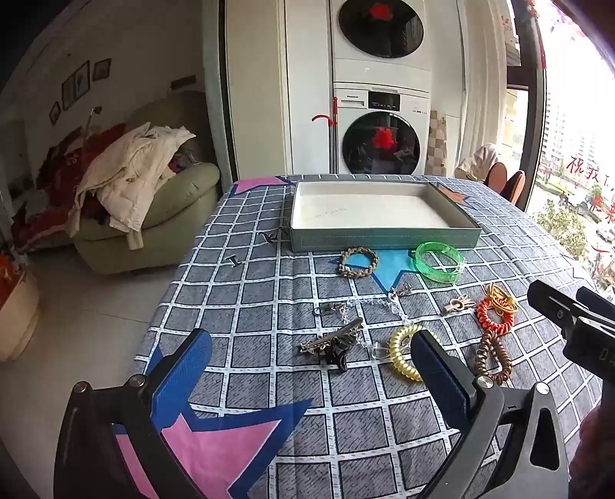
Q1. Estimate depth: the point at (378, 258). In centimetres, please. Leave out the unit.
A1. 30.5

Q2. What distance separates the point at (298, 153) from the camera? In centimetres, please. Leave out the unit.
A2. 138.5

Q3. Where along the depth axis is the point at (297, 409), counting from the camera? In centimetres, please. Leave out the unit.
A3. 15.8

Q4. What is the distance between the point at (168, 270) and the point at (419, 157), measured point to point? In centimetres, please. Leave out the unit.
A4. 168.1

